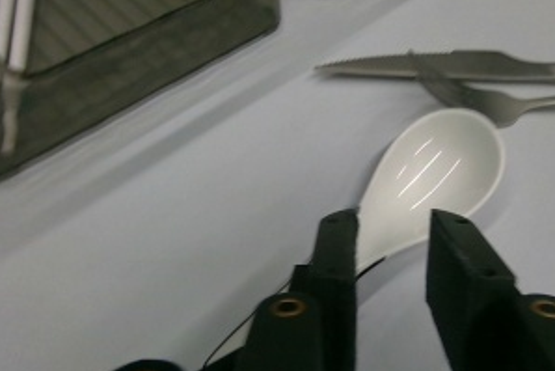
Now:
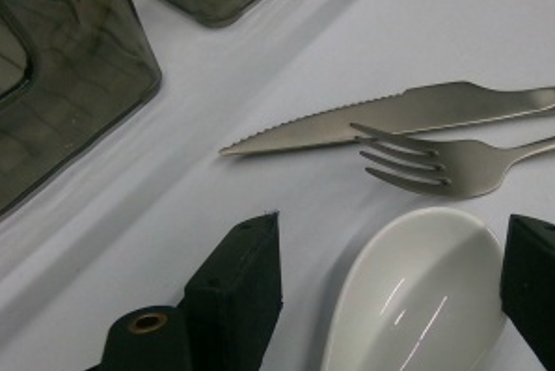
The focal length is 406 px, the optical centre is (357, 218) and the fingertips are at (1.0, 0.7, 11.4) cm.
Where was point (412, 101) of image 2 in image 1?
[456, 59]
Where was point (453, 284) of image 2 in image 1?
[465, 154]
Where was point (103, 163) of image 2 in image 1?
[234, 67]
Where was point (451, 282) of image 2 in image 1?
[464, 153]
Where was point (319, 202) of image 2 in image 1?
[380, 111]
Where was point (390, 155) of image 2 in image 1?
[435, 88]
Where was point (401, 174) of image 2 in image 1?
[441, 99]
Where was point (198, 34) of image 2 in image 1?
out of view
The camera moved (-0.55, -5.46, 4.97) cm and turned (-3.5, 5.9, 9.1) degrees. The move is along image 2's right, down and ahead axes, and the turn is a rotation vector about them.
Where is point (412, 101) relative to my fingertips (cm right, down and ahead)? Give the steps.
Same point in image 1: (456, 59)
Lens distortion: small
Corrected for the turn = (456, 59) rotated by (3.5, -5.9, -9.1) degrees = (386, 22)
Disparity in y = 22 − 101 = -79 px
Pixels from centre = 22 − 218 = -196 px
Depth = (focal length × move down − pixels from centre × move ahead) / disparity = (406 × (-5.46) − (-196) × 4.97) / (-79) = (-2216.76 − (-974.12)) / (-79) = -1242.64 / (-79) = 15.7 cm
Right of the camera = (x − centre x) × depth / focal length = (412 − 357) × 15.7 / 406 = 2.1 cm
Down from the camera = (y − centre y) × depth / focal length = (101 − 218) × 15.7 / 406 = -4.5 cm
Offset = (right, down, depth) − fingertips = (2.1, -4.5, 15.7) − (1.0, 0.7, 11.4) = (1.1, -5.2, 4.3) cm
Between the fingers? no
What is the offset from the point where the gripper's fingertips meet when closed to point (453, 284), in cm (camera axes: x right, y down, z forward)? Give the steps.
Same point in image 1: (465, 154)
Lens distortion: small
Corrected for the turn = (465, 154) rotated by (3.5, -5.9, -9.1) degrees = (409, 117)
Disparity in y = 117 − 284 = -167 px
Pixels from centre = 117 − 218 = -101 px
Depth = (focal length × move down − pixels from centre × move ahead) / disparity = (406 × (-5.46) − (-101) × 4.97) / (-167) = (-2216.76 − (-501.97)) / (-167) = -1714.79 / (-167) = 10.3 cm
Right of the camera = (x − centre x) × depth / focal length = (453 − 357) × 10.3 / 406 = 2.4 cm
Down from the camera = (y − centre y) × depth / focal length = (284 − 218) × 10.3 / 406 = 1.7 cm
Offset = (right, down, depth) − fingertips = (2.4, 1.7, 10.3) − (1.0, 0.7, 11.4) = (1.4, 1.0, -1.1) cm
Between the fingers? yes
